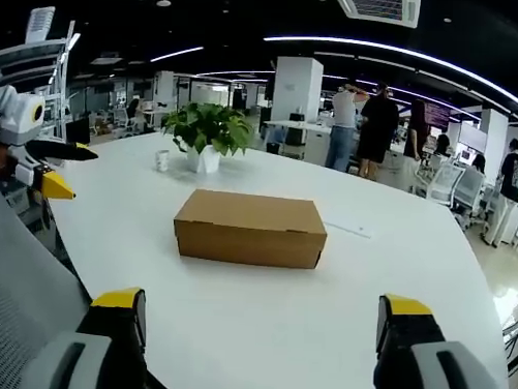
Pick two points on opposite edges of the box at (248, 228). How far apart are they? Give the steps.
Physical span ≈ 29.2 cm
Endpoints: (175, 221), (326, 237)
Span in the image = sqrt((326 - 175)^2 + (237 - 221)^2) = 152 px
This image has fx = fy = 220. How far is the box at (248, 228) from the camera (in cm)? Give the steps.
Distance = focal length * physical span / span in the image = 220 * 29.2 / 152 = 42.3 cm
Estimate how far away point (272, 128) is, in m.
4.438
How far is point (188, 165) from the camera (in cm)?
100.7
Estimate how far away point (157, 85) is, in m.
5.435
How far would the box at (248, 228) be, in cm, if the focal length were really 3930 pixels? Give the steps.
Distance = focal length * physical span / span in the image = 3930 * 29.2 / 152 = 755.0 cm
